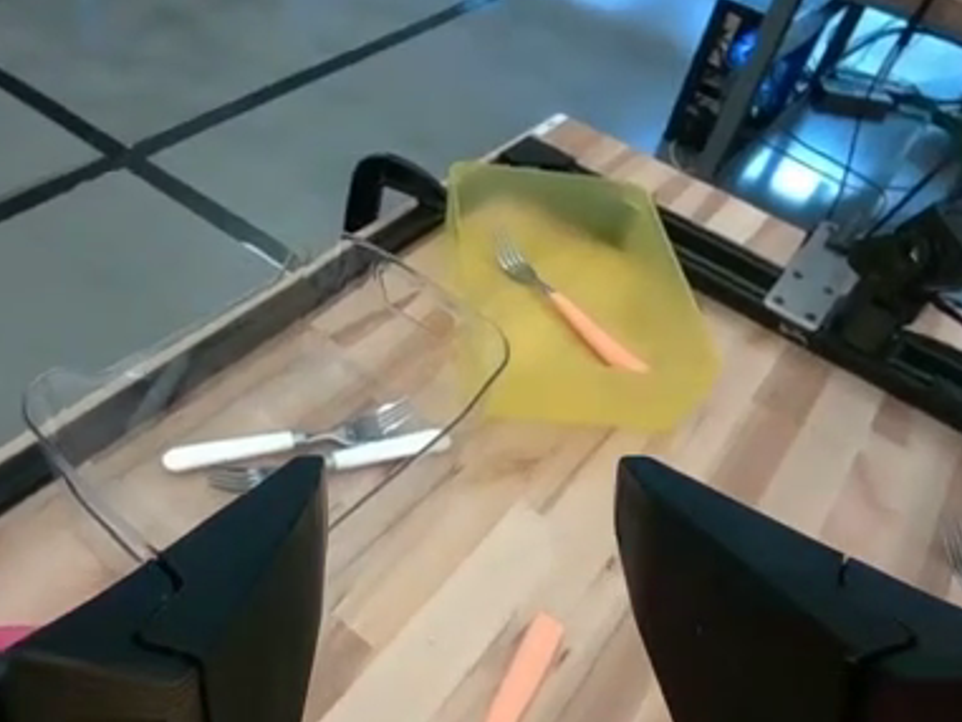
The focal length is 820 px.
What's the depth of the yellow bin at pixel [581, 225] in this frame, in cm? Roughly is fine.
79 centimetres
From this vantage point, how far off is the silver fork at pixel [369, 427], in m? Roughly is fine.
0.58 metres
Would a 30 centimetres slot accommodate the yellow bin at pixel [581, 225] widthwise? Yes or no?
yes
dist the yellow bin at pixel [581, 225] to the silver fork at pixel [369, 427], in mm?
339 millimetres
